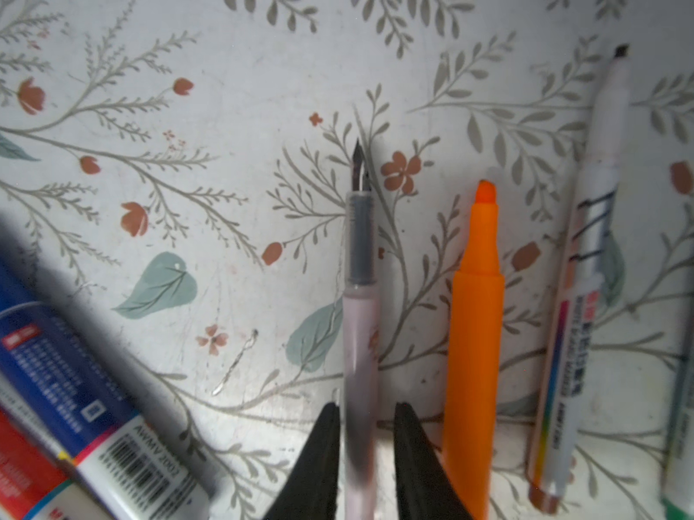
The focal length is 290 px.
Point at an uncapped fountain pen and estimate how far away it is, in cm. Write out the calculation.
Position in the image: (361, 293)
Opposite edges: (341, 331), (377, 332)
Size in pixels = sqrt((377 - 341)**2 + (332 - 331)**2) = 36 px
Real size ~ 1.2 cm
Depth = focal length * real size / size in pixels = 290 * 1.2 / 36 = 9.7 cm
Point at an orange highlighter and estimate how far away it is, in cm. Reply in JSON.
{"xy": [473, 315], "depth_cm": 8.6}
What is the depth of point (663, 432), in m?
0.095
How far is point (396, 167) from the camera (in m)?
0.096
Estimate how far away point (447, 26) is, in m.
0.091
